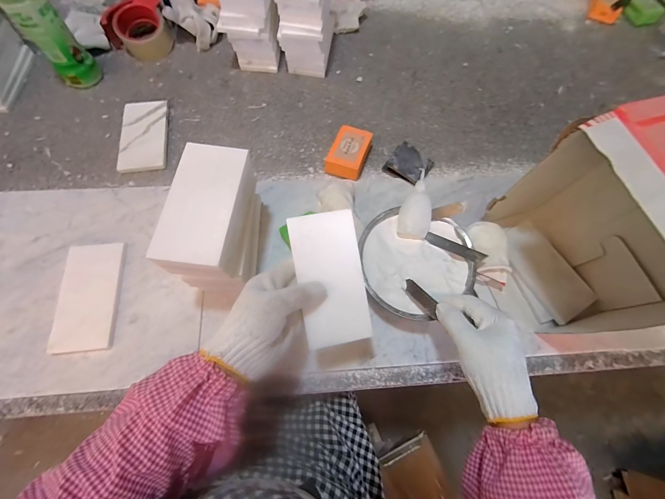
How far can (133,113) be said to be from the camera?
0.553 meters

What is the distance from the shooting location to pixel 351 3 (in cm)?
71.0

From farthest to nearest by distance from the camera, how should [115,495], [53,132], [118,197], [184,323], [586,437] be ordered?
[586,437] > [53,132] > [118,197] > [184,323] > [115,495]

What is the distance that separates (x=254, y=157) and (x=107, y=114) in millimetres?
297

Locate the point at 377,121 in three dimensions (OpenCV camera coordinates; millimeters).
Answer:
(88, -252, 584)

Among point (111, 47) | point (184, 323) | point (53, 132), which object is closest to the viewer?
point (184, 323)

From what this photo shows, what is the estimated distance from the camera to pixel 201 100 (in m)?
0.585

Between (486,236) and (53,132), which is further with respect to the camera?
(53,132)

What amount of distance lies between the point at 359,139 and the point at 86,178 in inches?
18.53

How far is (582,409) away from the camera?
117.8 cm

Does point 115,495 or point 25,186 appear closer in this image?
point 115,495

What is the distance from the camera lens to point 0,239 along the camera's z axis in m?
0.443

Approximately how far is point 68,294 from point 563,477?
60.1 centimetres

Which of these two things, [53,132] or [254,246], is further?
[53,132]

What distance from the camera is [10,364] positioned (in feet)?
1.276

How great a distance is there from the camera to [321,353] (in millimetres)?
405

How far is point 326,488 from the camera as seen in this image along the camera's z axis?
1.147 feet

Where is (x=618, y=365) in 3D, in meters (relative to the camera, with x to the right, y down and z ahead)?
(0.425, 0.173, 0.442)

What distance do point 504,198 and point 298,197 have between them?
31.6cm

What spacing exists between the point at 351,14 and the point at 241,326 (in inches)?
28.69

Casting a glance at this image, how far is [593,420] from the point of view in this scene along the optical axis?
1157mm

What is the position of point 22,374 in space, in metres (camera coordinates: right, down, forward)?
(-0.404, 0.163, 0.387)

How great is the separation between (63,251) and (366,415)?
3.478 feet
